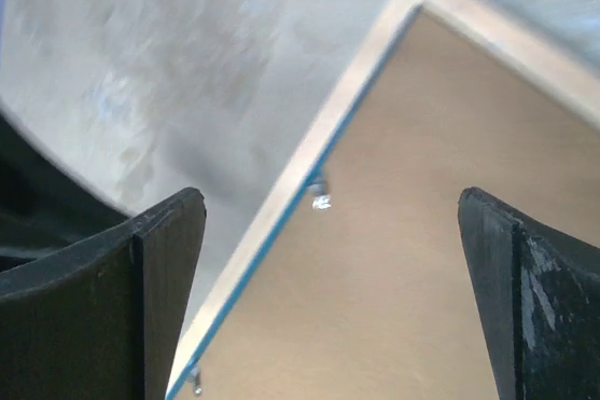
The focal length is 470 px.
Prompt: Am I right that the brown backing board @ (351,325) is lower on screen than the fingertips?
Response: Yep.

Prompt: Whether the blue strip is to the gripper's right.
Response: Yep.

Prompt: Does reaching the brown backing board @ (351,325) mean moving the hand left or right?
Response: right

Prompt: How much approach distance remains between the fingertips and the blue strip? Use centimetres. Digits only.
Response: 11.5

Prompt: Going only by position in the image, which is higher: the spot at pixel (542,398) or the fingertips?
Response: The fingertips.

